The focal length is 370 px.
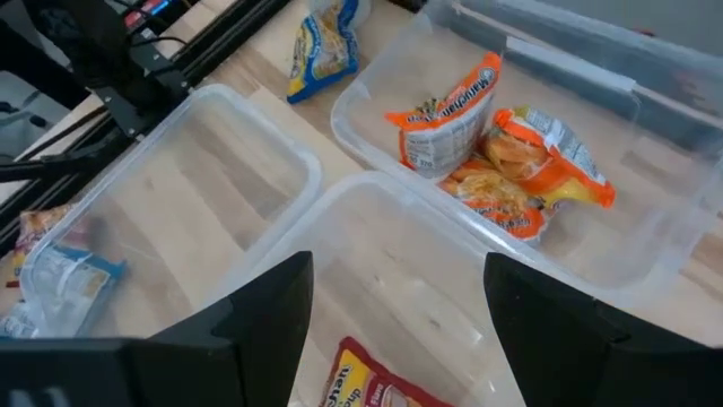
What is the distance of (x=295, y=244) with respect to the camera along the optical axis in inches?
11.42

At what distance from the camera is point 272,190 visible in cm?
49.1

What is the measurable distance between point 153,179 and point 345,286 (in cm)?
36.2

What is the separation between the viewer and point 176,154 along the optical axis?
22.29 inches

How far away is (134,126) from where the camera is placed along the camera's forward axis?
1.882 ft

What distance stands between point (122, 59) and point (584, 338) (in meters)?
0.621

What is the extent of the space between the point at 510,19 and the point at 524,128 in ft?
0.335

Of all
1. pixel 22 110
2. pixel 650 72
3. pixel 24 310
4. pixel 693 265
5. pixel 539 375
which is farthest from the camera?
pixel 22 110

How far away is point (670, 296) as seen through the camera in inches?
12.94

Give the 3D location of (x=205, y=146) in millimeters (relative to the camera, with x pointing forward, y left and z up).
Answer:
(557, 245, 92)

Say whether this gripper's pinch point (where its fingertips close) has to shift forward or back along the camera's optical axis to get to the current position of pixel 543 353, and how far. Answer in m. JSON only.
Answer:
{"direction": "back", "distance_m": 0.033}

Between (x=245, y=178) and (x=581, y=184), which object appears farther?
(x=245, y=178)

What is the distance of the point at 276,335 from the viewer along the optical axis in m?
0.075

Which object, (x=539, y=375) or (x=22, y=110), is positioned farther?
(x=22, y=110)

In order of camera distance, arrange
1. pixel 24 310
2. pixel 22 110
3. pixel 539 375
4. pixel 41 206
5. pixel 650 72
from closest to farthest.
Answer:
pixel 539 375 < pixel 650 72 < pixel 24 310 < pixel 41 206 < pixel 22 110

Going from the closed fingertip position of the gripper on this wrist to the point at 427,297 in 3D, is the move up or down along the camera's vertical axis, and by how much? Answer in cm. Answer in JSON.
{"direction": "down", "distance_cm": 7.7}

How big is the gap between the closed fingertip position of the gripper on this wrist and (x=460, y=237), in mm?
142

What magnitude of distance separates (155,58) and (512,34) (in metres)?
0.560

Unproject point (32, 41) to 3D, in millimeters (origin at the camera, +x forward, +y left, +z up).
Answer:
(825, 757, 375)

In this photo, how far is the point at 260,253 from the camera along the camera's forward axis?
0.281 m

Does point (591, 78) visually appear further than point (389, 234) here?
No

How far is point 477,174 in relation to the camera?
348 mm

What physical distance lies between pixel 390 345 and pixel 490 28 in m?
0.323

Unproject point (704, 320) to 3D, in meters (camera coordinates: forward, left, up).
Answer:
(0.316, -0.294, -0.099)

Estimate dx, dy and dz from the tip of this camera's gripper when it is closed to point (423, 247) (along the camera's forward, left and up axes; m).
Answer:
(0.298, -0.053, -0.026)

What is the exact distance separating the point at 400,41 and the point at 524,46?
11.2 centimetres

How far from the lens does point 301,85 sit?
0.524m
